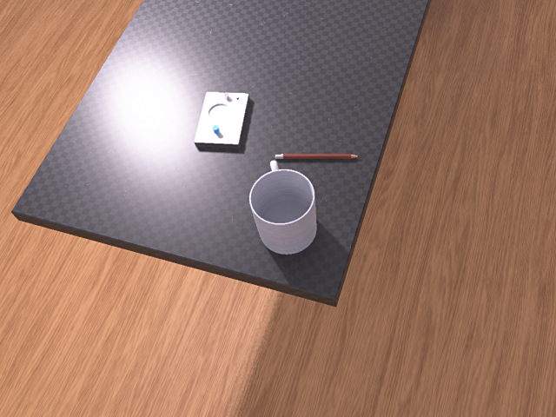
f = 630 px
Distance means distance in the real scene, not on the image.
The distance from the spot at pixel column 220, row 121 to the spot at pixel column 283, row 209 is 203 mm.
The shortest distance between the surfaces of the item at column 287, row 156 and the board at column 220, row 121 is 63 mm.
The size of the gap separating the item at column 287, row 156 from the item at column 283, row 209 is 56 mm.
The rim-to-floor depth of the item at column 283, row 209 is 82 mm.
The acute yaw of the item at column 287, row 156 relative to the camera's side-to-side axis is 4 deg.
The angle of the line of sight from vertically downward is 32 deg.
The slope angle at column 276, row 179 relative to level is 89 deg.
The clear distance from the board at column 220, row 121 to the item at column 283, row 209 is 100 mm.
